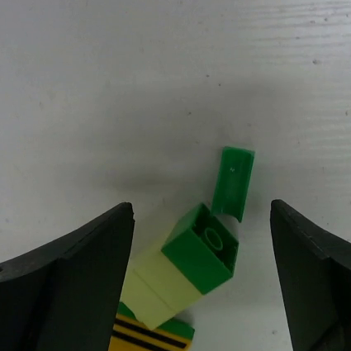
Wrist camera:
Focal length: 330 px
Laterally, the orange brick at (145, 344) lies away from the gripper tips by 3.2 cm left.
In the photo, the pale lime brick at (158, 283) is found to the left of the gripper.
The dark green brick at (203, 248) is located 1.9 cm from the end effector's fingertips.
